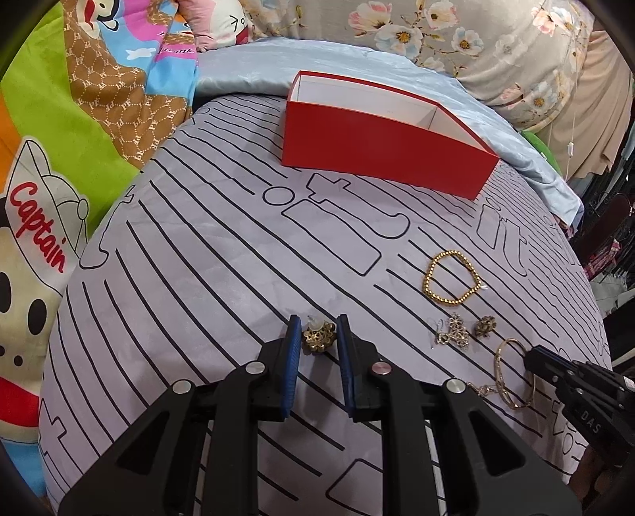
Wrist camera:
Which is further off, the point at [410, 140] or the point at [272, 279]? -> the point at [410, 140]
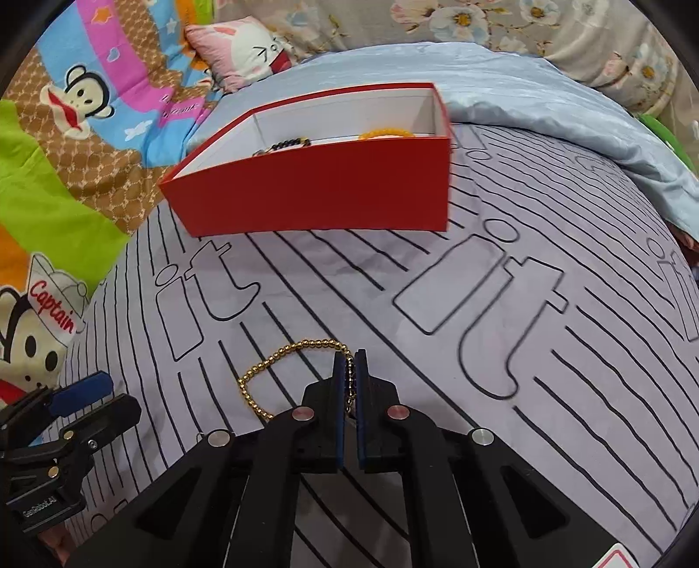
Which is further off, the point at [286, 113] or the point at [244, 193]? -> the point at [286, 113]
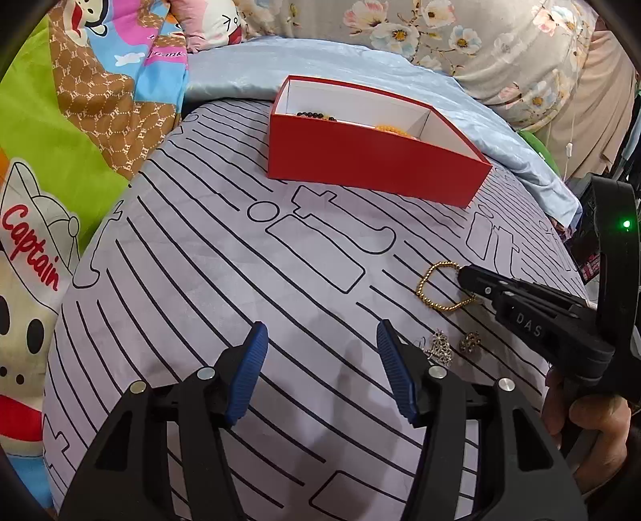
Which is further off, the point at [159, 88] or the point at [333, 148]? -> the point at [159, 88]
